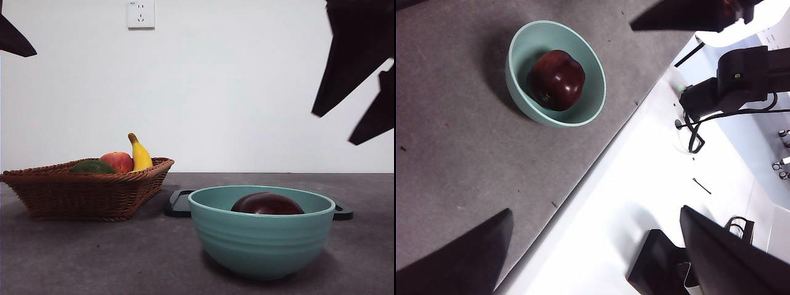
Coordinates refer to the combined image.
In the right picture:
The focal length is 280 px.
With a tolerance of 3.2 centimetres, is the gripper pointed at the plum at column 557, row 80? no
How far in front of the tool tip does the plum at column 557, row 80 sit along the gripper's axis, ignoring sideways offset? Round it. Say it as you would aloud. twenty-one centimetres
